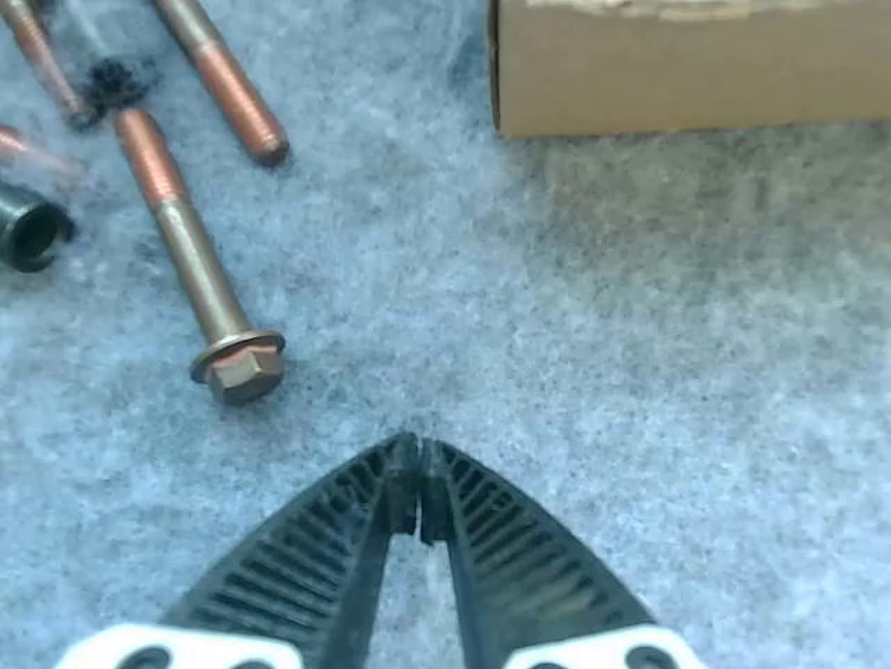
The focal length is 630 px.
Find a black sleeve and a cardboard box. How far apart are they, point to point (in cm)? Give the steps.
Black sleeve: at (29, 230), depth: about 14.0 cm
Cardboard box: at (688, 71), depth: about 11.2 cm
Gap in the image plane: about 13.9 cm
Depth gap = 14.0 - 11.2 = 2.8 cm
Distance = sqrt(gap in the image plane^2 + depth gap^2) = sqrt(13.9^2 + 2.8^2) = 14.2 cm
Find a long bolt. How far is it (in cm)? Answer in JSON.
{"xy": [188, 250], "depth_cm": 14.0}
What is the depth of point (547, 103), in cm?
12.7
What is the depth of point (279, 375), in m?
0.134
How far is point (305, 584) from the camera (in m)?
0.086
